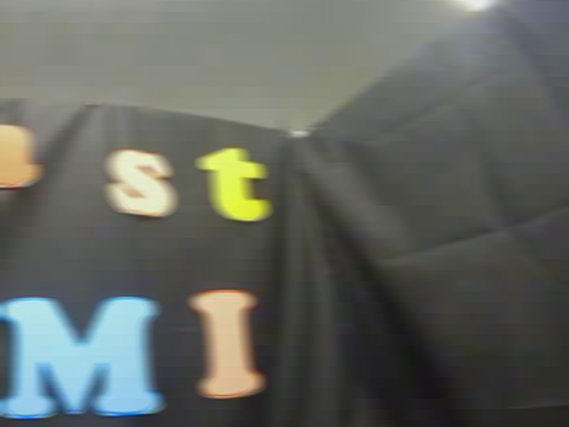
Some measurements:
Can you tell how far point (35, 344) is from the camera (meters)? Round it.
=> 0.8 m.
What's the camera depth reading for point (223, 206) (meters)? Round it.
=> 1.3 m.
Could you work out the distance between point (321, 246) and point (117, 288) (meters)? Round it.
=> 0.6 m.
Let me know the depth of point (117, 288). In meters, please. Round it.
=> 1.0 m.
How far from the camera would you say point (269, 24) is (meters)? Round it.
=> 2.5 m.
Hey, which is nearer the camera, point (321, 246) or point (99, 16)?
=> Point (321, 246).
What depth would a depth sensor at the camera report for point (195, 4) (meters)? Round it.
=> 2.2 m.
